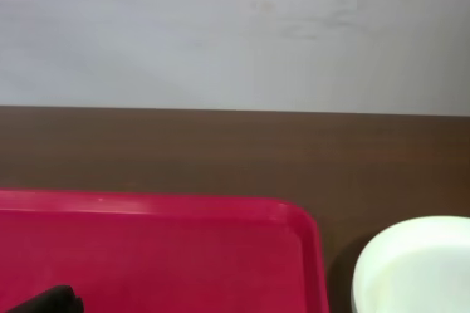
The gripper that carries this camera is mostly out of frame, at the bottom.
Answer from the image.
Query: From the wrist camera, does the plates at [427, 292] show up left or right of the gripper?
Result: right
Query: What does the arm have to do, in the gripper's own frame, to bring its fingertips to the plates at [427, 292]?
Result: Right 11.6cm, down 14.8cm and forward 16.6cm.
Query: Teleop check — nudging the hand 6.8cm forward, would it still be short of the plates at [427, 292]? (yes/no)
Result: Yes.
